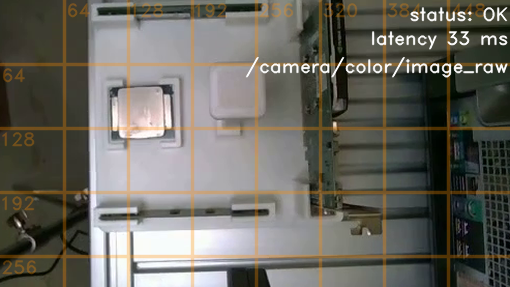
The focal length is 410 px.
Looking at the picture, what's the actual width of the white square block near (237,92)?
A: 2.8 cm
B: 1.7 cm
A
